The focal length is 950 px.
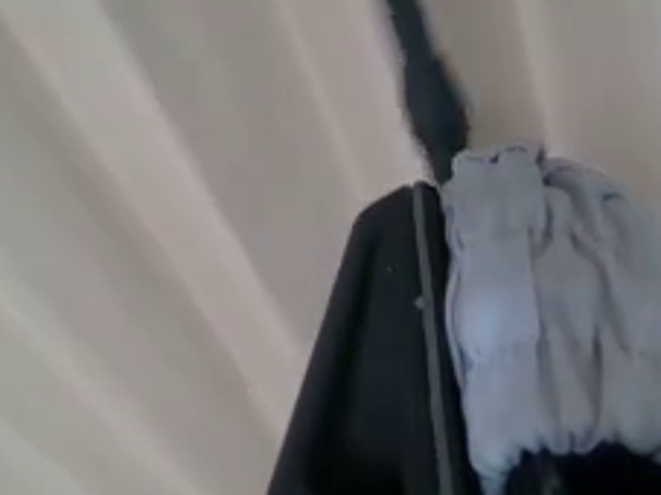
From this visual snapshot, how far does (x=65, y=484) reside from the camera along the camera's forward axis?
1.195m

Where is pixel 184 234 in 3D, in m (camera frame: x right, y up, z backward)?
(-0.134, 0.013, -0.890)

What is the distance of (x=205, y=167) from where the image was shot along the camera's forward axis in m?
0.786

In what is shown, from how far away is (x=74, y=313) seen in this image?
3.131ft

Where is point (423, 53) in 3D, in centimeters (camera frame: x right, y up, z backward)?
(4.9, 10.2, -49.8)

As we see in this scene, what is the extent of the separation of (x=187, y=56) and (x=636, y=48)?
33.6 cm

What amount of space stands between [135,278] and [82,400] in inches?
7.34

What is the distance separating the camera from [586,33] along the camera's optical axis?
715 millimetres

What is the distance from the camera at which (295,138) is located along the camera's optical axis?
822 mm

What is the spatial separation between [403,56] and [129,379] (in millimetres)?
629

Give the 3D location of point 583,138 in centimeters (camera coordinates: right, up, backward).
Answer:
(21.8, 9.5, -80.9)

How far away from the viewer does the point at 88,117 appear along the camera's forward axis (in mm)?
820

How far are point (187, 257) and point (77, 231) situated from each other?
105 mm

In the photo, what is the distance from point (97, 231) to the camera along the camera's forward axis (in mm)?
912

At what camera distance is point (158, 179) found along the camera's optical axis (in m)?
0.834

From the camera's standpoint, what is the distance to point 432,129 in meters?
0.531

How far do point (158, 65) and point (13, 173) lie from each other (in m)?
0.205
